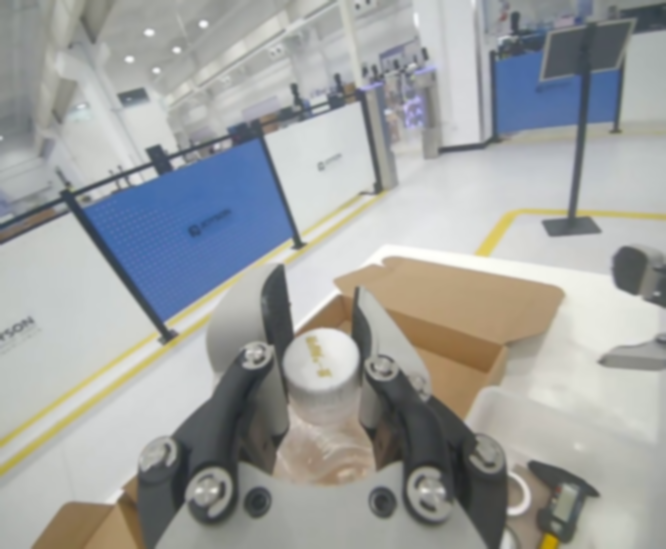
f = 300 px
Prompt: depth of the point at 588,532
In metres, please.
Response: 0.27

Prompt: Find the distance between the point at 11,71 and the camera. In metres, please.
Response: 3.48

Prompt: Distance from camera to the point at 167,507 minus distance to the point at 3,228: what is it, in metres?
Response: -1.47

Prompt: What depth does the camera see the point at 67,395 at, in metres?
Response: 1.80

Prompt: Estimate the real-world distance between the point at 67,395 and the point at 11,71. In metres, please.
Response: 4.61

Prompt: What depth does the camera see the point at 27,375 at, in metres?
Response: 1.62

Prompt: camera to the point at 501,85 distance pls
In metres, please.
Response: 4.02

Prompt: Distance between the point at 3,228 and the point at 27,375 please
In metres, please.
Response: 0.89

